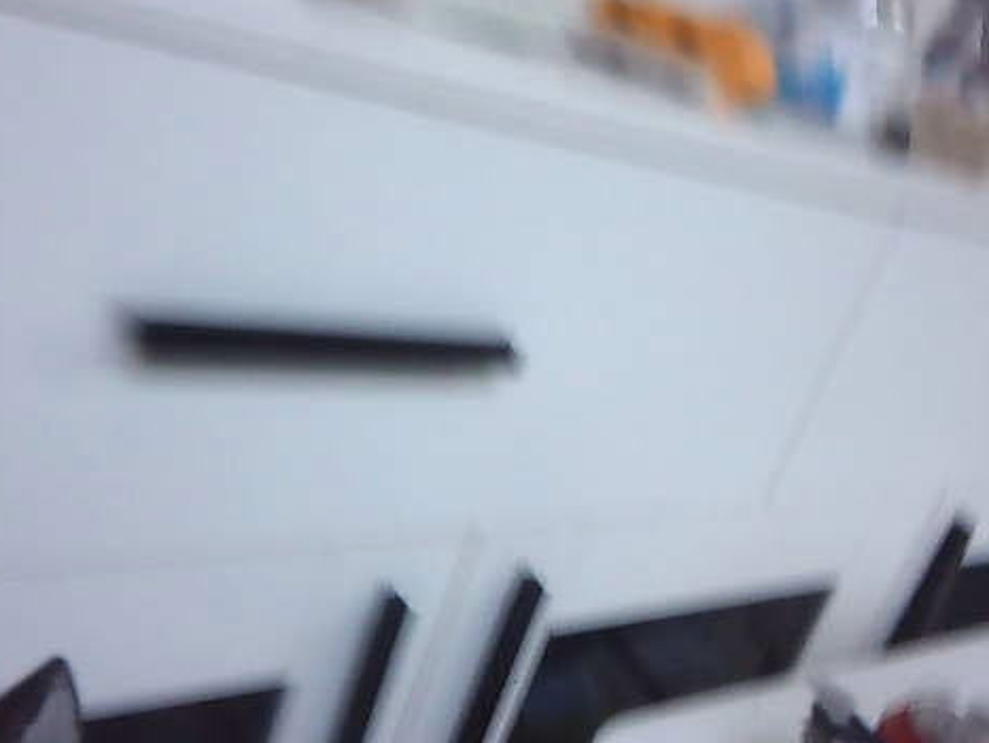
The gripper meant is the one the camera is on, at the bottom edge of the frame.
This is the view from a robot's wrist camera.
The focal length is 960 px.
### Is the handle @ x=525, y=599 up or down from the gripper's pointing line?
down

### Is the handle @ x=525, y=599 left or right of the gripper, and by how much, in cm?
0.3 right

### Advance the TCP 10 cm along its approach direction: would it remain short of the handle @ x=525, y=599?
Yes

